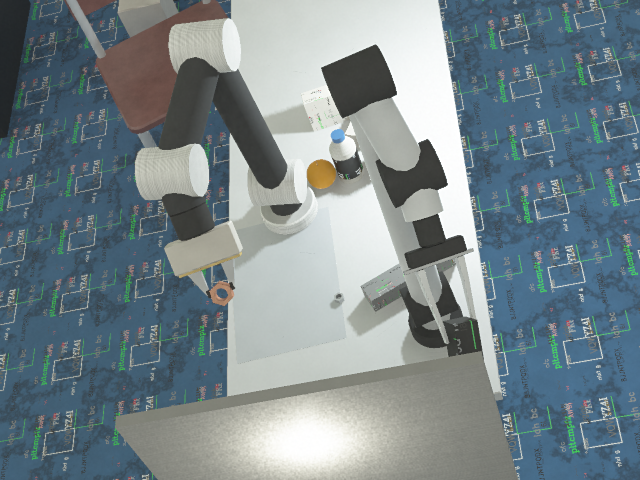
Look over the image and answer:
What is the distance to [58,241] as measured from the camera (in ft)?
12.89

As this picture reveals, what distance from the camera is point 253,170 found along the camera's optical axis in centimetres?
241.5

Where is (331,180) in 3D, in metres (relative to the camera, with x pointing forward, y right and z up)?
(2.568, 0.025, 0.131)

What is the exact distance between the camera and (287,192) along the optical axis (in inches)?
96.57

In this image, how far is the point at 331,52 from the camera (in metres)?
2.87

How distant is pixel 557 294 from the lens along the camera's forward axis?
3.28 m

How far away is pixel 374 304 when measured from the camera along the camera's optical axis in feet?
7.67

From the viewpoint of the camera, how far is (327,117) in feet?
8.82

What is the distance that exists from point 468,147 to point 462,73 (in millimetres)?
337

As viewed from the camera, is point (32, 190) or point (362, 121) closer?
point (362, 121)

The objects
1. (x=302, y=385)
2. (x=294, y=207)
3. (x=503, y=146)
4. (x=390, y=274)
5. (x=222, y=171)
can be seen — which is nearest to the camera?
(x=302, y=385)

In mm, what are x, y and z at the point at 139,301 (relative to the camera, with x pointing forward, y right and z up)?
(3672, -570, -194)

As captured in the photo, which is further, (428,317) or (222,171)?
(222,171)

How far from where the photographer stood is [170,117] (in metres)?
2.09

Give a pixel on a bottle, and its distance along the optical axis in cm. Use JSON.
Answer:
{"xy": [345, 157], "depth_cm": 252.0}

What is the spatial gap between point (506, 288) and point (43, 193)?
171.3 centimetres

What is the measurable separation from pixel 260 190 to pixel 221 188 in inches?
56.28

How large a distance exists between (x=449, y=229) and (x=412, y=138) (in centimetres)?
68.8
